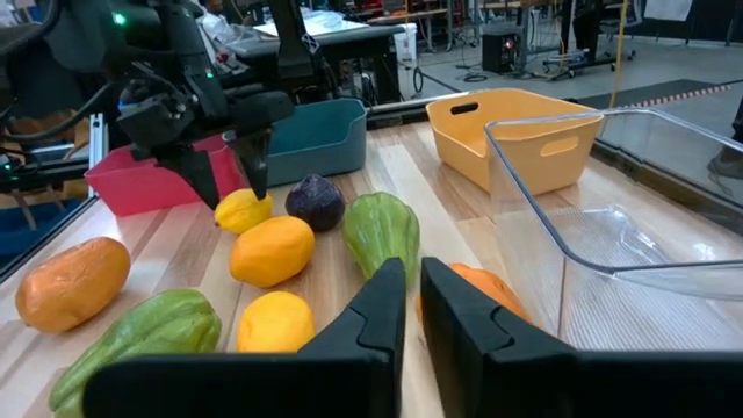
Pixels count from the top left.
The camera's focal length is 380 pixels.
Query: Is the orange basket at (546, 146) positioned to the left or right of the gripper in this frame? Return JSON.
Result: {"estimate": "right"}
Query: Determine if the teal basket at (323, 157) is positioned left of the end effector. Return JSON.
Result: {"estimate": true}
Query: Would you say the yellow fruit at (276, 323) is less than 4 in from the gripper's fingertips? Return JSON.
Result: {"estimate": false}
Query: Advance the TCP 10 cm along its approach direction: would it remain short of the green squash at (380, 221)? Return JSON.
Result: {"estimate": true}
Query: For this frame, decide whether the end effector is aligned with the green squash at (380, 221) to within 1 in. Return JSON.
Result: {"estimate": false}
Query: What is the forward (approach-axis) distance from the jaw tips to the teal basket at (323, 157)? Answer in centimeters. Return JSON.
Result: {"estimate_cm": 43.0}
